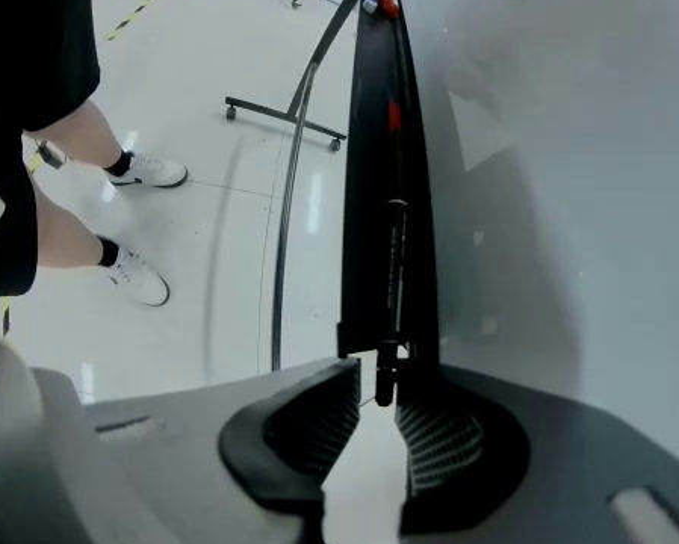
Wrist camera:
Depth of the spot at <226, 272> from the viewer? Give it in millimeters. 820 mm
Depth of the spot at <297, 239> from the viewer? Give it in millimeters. 989 mm
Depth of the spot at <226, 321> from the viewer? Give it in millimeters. 803 mm
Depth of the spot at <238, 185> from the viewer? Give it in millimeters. 865 mm
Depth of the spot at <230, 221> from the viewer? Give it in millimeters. 842 mm
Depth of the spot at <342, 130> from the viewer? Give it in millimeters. 1084 mm
